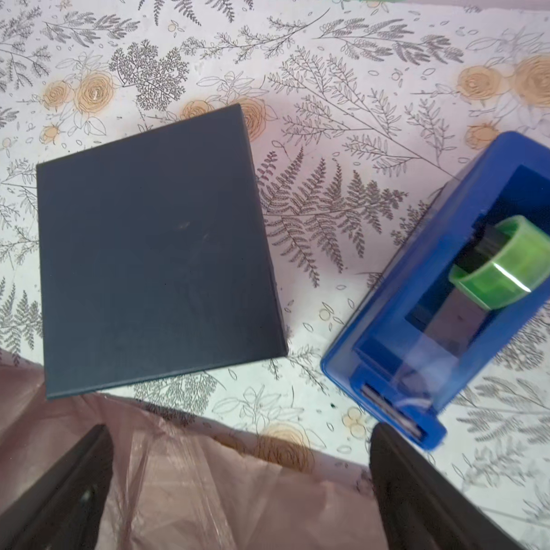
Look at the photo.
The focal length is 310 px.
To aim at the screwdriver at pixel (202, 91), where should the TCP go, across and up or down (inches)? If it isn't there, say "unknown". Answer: unknown
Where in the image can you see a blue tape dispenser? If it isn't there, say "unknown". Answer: (472, 286)
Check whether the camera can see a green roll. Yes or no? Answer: yes
